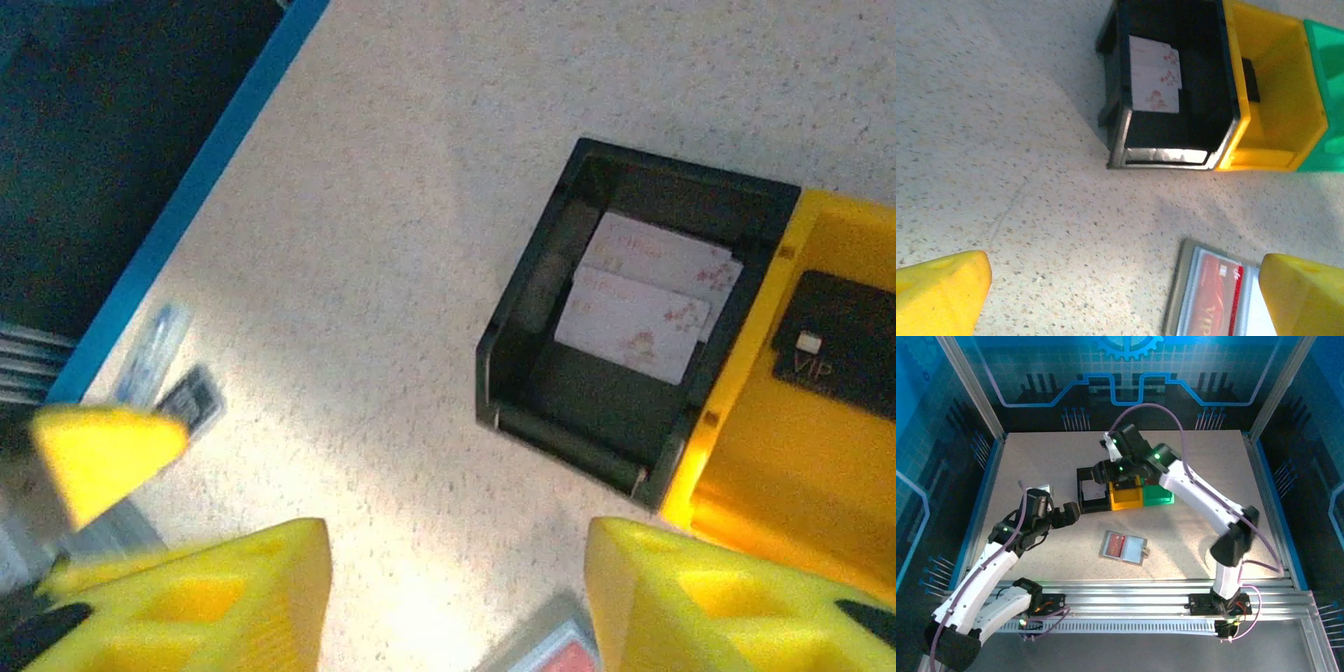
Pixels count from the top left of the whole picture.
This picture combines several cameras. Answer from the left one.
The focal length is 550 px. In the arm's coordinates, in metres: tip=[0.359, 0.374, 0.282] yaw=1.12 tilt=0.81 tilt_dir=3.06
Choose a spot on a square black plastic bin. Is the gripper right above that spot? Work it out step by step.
Square black plastic bin: pixel (520, 330)
Spot straight below the gripper: (614, 511)
Gap right in the picture ≈ -0.041 m
Gap up in the picture ≈ 0.106 m
Picture right, in the arm's axes = (cos(yaw), sin(yaw)) = (cos(1.12), sin(1.12)) = (0.436, 0.900)
Picture up, in the arm's axes = (-sin(yaw), cos(yaw)) = (-0.900, 0.436)
Move = gap right · picture right + gap up · picture up = -0.041 · (0.436, 0.900) + 0.106 · (-0.900, 0.436) = (-0.113, 0.009) m
New position = tip + move = (0.359, 0.374) + (-0.113, 0.009) = (0.246, 0.383) m
Distance to move = √((-0.113)² + 0.009²) = 0.113 m
Lined up (within 0.02 m)? 0.113 ≥ 0.02, so no
